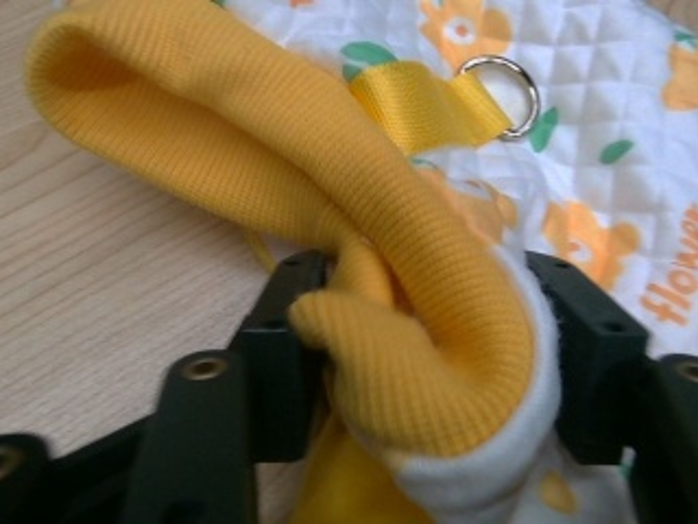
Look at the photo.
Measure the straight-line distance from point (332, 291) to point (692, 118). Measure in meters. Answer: roughly 0.109 meters
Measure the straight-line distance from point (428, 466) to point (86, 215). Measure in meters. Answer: roughly 0.103 meters
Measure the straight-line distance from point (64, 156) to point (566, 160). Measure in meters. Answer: roughly 0.131 meters
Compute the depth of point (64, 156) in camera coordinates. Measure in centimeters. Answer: roughly 12.9 centimeters
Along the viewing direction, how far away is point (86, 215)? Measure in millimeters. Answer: roughly 121 millimeters
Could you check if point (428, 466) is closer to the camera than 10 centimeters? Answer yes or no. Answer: yes
